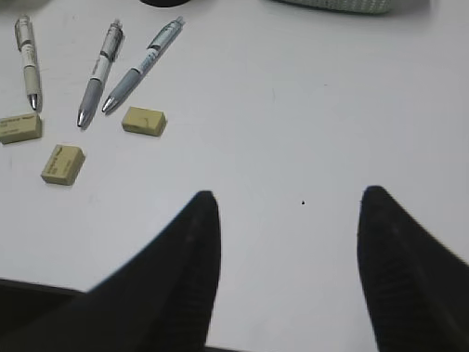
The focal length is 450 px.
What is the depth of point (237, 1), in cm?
53.3
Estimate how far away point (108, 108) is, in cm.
41.7
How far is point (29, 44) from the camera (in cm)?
45.8
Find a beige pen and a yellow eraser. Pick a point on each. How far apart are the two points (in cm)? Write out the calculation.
Beige pen: at (25, 35), depth ≈ 46.6 cm
Yellow eraser: at (66, 161), depth ≈ 37.1 cm
Gap in the image plane ≈ 15.0 cm
Depth gap = 46.6 - 37.1 = 9.5 cm
Straight-line distance = sqrt(gap in the image plane^2 + depth gap^2) = sqrt(15.0^2 + 9.5^2) = 17.8 cm
